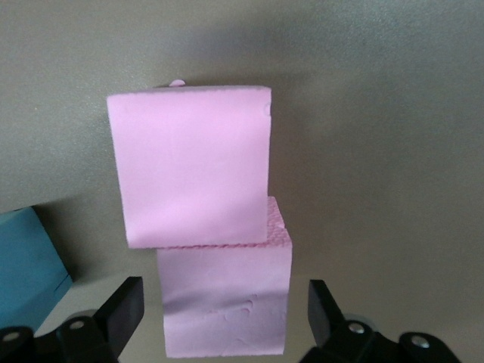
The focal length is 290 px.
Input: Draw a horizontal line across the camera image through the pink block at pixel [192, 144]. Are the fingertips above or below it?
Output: In the camera image, the fingertips are below the pink block at pixel [192, 144].
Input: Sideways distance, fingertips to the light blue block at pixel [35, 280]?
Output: 11.0 cm left to line up with the light blue block at pixel [35, 280].
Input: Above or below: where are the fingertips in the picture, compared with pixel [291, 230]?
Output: In the picture, the fingertips are below pixel [291, 230].
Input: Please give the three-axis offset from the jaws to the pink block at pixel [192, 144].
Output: The fingertips need to go 0.9 cm left, 8.2 cm up and 4.6 cm back.
